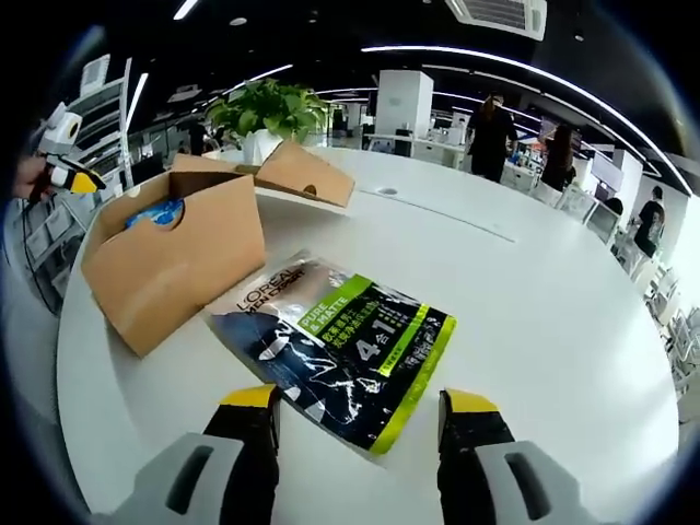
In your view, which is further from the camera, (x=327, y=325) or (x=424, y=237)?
(x=424, y=237)

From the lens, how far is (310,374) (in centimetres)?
12.8

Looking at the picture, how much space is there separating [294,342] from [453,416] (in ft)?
0.349

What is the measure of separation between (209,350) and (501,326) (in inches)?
9.03

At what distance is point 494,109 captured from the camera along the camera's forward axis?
1.654 meters

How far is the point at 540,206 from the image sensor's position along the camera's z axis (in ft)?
1.927

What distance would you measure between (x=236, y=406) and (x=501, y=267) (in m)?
0.286

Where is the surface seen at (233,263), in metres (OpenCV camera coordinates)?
(-0.108, -0.016, 0.178)

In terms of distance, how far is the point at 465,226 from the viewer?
0.324 metres

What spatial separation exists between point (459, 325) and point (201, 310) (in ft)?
0.700

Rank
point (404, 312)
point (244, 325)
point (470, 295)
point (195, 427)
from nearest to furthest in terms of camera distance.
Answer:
point (195, 427) < point (244, 325) < point (404, 312) < point (470, 295)

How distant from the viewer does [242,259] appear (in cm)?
18.6

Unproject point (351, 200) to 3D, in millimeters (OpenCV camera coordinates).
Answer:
(-12, -138, 374)

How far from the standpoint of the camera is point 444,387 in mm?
126

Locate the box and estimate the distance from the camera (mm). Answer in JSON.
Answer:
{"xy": [175, 257], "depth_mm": 126}

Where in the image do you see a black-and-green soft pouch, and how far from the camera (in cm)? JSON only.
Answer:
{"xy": [345, 350], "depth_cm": 14.3}

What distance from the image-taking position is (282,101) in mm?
476

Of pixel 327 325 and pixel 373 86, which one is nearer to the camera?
pixel 327 325

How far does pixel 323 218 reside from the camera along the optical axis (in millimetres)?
311
